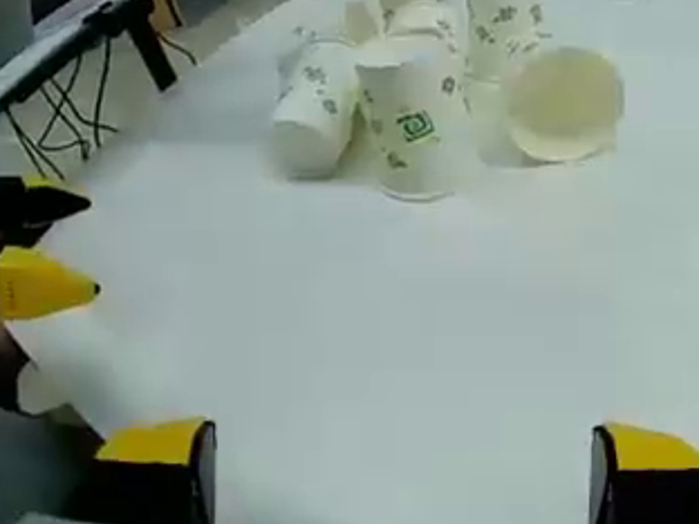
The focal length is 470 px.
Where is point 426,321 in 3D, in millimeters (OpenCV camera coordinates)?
(35, 28, 214)

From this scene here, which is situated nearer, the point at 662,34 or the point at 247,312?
the point at 247,312

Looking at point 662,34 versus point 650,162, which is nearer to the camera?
point 650,162

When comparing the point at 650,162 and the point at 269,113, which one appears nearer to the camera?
the point at 650,162

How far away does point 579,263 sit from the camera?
20.5 centimetres

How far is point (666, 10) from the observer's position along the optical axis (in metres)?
0.347

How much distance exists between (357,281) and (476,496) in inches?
4.97

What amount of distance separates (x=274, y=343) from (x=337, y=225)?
0.084 meters

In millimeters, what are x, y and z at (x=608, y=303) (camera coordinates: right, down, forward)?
(113, 21, 185)

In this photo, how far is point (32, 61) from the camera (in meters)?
0.380

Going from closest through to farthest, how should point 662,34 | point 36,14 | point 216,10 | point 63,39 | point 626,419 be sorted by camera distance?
point 626,419
point 662,34
point 63,39
point 36,14
point 216,10

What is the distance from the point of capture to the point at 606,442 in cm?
9.2

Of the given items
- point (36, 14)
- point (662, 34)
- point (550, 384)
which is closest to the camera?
point (550, 384)

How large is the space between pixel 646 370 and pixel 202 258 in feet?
0.854

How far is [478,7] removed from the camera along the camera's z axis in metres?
0.306

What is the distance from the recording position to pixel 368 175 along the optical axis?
303mm

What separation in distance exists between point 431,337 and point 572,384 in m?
0.066

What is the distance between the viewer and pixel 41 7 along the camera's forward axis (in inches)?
21.19

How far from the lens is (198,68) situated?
0.611 meters

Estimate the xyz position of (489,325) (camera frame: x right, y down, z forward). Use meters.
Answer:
(0.061, 0.029, 0.201)

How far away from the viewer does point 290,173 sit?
33.6 centimetres

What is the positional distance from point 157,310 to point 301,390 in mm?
123

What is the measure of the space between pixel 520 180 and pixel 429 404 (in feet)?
0.469
